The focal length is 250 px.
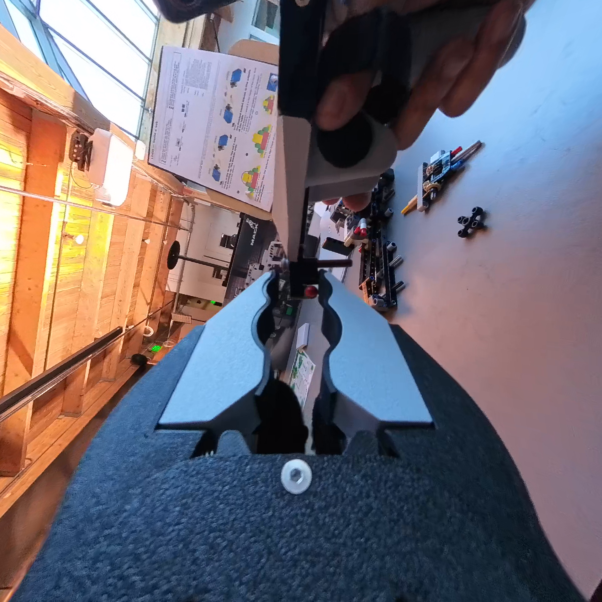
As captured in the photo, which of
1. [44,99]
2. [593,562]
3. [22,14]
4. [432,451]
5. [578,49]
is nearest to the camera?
[432,451]

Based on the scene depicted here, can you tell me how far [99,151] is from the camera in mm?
2695

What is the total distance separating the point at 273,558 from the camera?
40 millimetres

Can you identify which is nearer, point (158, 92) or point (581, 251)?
point (581, 251)

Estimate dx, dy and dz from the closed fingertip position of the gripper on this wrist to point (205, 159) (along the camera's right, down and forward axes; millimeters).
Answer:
(-244, -347, 492)

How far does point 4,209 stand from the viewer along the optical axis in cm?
265.9

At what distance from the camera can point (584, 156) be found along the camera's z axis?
13.6cm

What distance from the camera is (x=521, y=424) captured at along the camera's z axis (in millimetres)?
134

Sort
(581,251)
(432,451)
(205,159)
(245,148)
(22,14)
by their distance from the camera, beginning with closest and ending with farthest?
(432,451), (581,251), (245,148), (205,159), (22,14)

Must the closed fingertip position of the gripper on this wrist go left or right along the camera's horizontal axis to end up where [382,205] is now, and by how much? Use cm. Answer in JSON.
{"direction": "right", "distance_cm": 11.1}

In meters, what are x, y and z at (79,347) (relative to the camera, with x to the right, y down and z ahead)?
(-3.862, 0.805, 4.398)

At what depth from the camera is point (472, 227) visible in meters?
0.191

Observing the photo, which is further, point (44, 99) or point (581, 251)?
point (44, 99)

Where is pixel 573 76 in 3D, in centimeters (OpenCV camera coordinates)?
(16.3, -13.4, 15.1)

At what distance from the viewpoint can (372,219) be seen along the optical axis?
31.6cm

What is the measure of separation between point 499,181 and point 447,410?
195 mm

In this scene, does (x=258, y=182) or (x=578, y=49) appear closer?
(x=578, y=49)

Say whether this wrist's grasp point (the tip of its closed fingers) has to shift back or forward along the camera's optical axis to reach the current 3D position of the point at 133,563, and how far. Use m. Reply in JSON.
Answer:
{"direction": "back", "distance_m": 0.113}

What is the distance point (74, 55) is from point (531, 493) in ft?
24.938

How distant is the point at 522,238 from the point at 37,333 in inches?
180.07

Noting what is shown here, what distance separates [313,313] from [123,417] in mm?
478

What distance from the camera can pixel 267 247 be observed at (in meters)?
0.624

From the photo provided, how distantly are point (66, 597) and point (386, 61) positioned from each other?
0.574 ft

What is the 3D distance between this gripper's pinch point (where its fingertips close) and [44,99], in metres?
3.542

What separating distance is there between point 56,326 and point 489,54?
5.355m

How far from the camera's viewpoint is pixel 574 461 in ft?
0.368

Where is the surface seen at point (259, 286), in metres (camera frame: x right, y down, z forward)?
(-0.020, -0.007, 0.118)
